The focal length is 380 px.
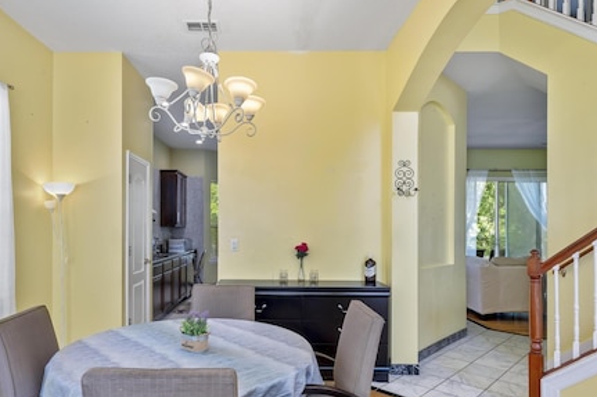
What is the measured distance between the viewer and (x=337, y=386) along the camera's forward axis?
2.00 metres

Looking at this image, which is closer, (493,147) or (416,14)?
(416,14)

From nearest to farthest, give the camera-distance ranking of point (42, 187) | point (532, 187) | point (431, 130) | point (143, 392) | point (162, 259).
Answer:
point (143, 392)
point (42, 187)
point (431, 130)
point (162, 259)
point (532, 187)

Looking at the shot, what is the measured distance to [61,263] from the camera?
133 inches

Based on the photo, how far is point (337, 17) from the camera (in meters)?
3.20

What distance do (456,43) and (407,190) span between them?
4.12 feet

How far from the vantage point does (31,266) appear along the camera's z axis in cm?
314

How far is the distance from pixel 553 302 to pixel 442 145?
1935mm

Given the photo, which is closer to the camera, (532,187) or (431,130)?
(431,130)

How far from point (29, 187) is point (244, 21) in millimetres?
2375

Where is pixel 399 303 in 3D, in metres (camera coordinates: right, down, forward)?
(0.92, 0.99, 3.56)

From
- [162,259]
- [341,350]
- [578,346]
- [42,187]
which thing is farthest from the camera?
[162,259]

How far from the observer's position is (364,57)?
3.86 meters

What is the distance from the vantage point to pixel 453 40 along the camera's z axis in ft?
9.39

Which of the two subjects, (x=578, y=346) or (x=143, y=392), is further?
(x=578, y=346)

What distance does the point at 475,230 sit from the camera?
779 cm

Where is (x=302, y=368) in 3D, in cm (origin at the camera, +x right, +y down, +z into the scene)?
(1, 79, 170)

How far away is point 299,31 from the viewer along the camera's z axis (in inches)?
134

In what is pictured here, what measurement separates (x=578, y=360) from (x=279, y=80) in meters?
3.24

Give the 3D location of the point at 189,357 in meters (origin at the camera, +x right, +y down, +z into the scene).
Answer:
(-0.52, 0.76, 1.71)

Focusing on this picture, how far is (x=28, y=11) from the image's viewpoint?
2.93 m

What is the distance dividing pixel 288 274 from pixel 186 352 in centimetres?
200

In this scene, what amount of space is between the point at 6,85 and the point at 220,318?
98.4 inches
